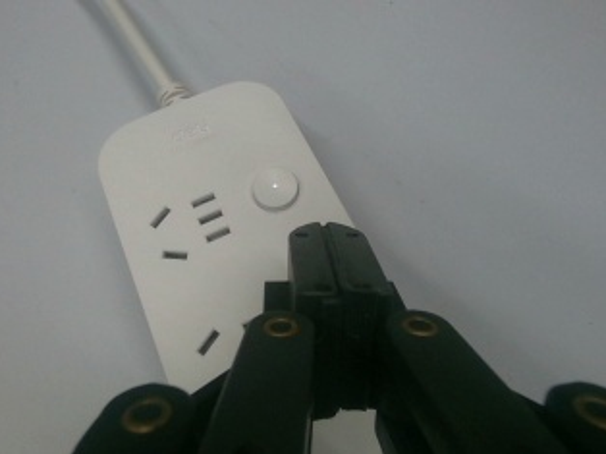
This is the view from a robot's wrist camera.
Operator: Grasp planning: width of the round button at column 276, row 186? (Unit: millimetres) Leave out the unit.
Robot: 14
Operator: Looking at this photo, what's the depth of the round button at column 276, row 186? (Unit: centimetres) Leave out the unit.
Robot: 13.1
